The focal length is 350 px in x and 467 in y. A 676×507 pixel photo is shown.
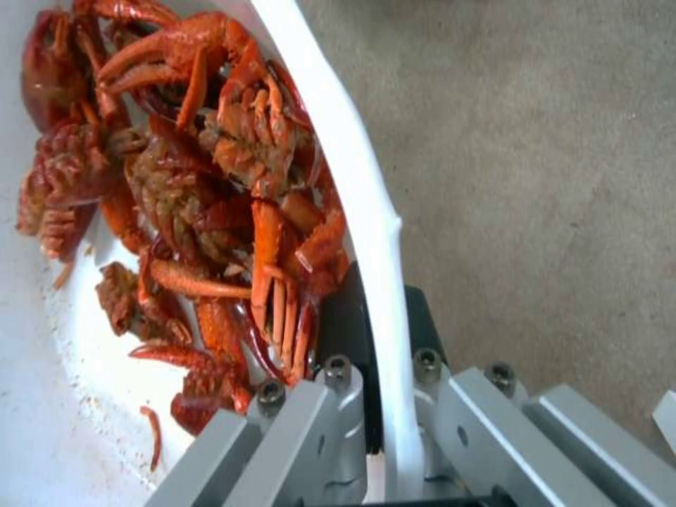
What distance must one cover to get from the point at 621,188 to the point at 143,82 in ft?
2.506

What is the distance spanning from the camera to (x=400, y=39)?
28.12 inches

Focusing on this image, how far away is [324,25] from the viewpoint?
75.8cm

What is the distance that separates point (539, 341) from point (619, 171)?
27.4cm

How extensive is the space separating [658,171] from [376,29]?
556 mm

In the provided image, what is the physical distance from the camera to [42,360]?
0.620 feet

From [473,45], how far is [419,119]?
144mm

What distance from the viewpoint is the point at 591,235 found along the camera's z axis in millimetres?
641

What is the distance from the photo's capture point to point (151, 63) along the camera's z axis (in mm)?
144

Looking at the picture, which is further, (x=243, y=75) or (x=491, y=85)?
(x=491, y=85)

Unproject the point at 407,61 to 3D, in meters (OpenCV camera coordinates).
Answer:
(0.144, -0.302, 0.715)

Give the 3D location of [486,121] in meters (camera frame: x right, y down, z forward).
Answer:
(0.293, -0.198, 0.681)

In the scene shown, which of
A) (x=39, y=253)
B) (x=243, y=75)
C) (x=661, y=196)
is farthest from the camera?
(x=661, y=196)

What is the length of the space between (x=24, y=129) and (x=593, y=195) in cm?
78.3

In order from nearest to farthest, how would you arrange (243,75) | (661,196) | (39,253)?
(243,75)
(39,253)
(661,196)

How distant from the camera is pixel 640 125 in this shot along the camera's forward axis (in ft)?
1.973

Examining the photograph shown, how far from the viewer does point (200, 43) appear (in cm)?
13.5

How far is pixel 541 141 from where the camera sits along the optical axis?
65.4cm

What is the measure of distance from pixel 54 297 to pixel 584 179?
2.535 feet

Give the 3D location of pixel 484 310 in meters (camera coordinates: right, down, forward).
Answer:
(0.304, 0.087, 0.716)

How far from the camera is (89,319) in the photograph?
0.637 feet

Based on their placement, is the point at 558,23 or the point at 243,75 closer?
the point at 243,75

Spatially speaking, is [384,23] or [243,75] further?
[384,23]
